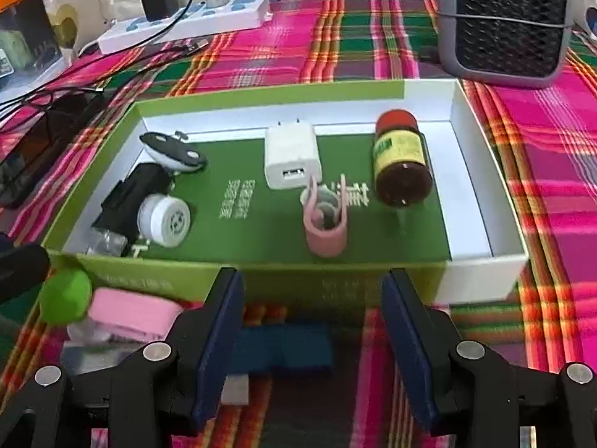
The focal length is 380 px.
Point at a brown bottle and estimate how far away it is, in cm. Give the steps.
Pixel: (403, 178)
Edge pixels: (373, 165), (424, 151)
Apparent span = sqrt((424 - 373)**2 + (165 - 151)**2) = 53 px
Real span ~ 2.8 cm
Distance from the camera = focal length * real span / apparent span = 380 * 2.8 / 53 = 20.1 cm
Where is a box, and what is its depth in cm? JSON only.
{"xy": [458, 242], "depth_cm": 18.5}
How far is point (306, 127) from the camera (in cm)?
23.9
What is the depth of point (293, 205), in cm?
21.8
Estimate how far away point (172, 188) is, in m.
0.240
